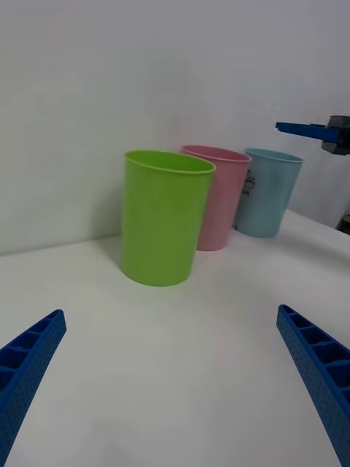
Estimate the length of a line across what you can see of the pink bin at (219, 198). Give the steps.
Actual size ≈ 20.8 cm
Edge pixels: (213, 147), (229, 235)
Apparent size = √((229 − 213)² + (235 − 147)²) = 89 px
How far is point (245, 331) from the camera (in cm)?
42.8
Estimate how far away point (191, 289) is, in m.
0.511
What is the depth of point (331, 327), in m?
0.459
